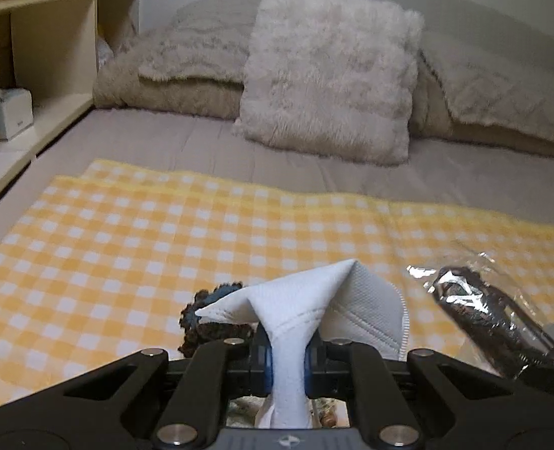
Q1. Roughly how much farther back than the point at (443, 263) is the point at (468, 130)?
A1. Around 39.9 cm

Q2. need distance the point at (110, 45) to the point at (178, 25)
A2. Around 33.3 cm

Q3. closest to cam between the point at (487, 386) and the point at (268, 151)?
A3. The point at (487, 386)

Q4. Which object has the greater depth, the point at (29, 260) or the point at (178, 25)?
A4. The point at (178, 25)

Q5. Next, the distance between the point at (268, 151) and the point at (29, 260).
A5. Around 48.5 cm

